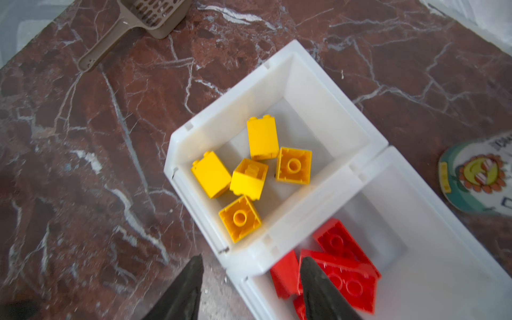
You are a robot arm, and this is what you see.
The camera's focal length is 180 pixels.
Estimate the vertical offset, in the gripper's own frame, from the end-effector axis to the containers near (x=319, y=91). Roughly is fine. Move the gripper 3 inches up.
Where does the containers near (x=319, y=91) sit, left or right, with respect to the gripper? The containers near (x=319, y=91)? right.
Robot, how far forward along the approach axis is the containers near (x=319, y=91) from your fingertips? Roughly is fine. Close to 4 inches.
